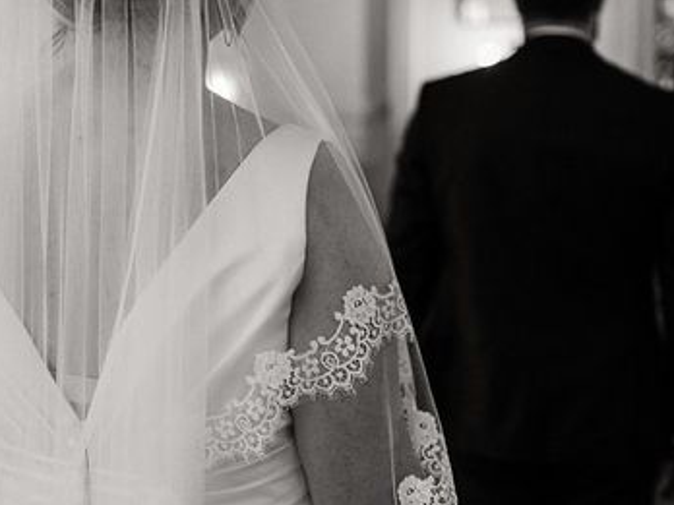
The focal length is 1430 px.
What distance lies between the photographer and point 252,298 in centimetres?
129

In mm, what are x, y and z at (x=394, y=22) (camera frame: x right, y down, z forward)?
(322, -1299, 8039)

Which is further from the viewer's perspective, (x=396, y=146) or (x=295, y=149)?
(x=396, y=146)

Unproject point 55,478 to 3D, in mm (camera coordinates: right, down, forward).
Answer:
(-261, 210, 1348)

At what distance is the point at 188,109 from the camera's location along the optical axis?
1.32 m

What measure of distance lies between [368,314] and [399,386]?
0.13 metres

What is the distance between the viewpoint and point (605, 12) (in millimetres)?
7606

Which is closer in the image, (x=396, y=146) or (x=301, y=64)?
(x=301, y=64)

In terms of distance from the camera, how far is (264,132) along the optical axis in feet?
4.39

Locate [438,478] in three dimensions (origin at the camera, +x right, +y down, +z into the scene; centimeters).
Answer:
(10, 23, 144)

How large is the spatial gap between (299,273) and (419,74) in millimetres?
6799

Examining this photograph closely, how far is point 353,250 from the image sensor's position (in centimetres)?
130

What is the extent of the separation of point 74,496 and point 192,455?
4.9 inches

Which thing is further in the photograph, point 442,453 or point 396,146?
point 396,146

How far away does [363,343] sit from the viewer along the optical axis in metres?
1.31

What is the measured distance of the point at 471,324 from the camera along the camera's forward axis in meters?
2.46

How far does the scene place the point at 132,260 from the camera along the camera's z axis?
4.31 feet

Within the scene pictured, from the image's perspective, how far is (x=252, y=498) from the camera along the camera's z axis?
1.37m

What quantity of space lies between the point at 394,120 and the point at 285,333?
6.77 m

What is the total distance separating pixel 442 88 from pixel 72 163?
122 centimetres

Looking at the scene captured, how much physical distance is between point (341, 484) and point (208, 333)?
19 cm
